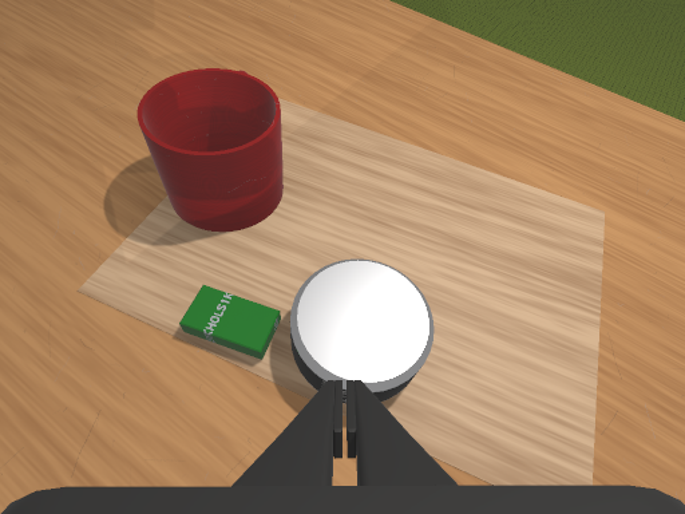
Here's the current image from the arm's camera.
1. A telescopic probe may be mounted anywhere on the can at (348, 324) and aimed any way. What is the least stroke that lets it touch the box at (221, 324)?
Around 0.009 metres.
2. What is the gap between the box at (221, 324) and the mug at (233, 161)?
Around 0.053 metres.
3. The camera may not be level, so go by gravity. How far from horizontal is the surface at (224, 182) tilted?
Around 90 degrees.
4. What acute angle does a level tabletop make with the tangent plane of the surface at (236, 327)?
Around 0 degrees.
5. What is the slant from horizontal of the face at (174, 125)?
Around 90 degrees.
